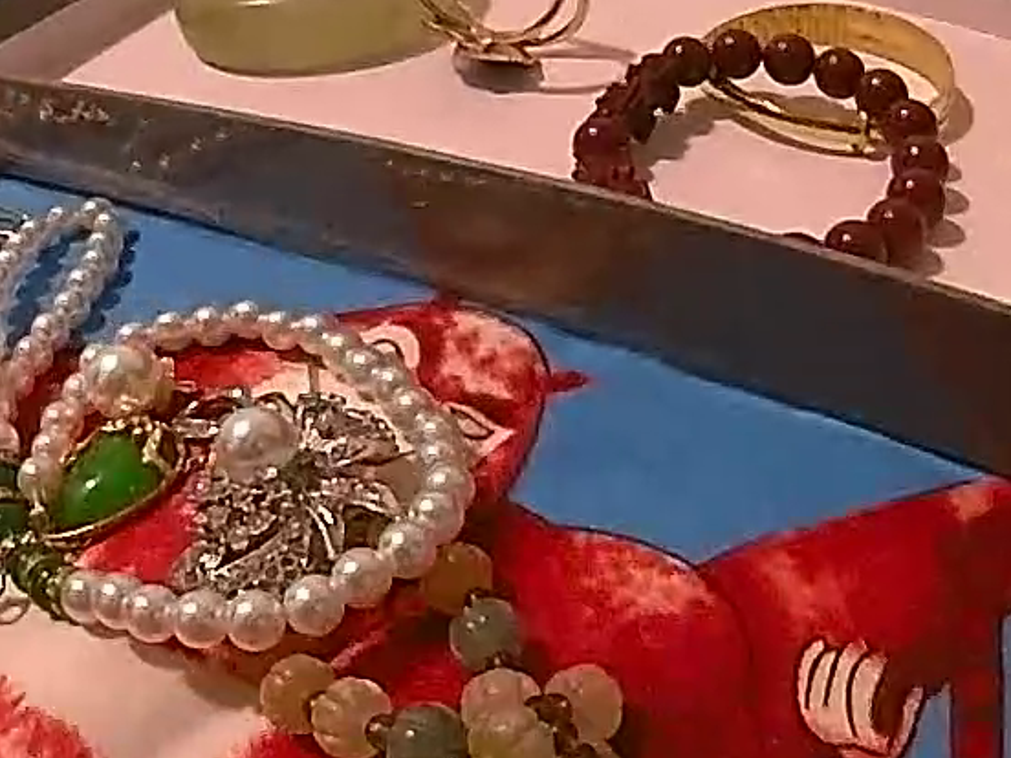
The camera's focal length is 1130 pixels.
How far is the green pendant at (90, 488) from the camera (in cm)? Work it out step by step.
Actual span ≈ 2.5 cm
Edge pixels: (44, 516), (173, 438)
Span in the image = sqrt((173 - 44)^2 + (516 - 438)^2) = 151 px
Depth = focal length * actual span / span in the image = 1130 * 2.5 / 151 = 18.7 cm
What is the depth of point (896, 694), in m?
0.141
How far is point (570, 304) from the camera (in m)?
0.187
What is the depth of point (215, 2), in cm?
27.0
